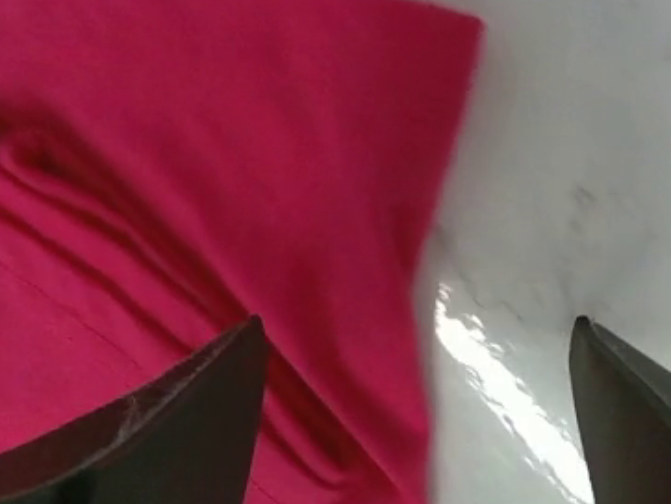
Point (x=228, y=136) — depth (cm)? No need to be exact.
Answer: 16 cm
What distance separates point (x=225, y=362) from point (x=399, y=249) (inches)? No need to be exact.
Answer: 2 in
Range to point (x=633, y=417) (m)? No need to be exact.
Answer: 0.10 m
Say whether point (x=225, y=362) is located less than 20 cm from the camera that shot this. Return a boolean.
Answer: true
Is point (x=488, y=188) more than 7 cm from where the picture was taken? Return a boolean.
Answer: true
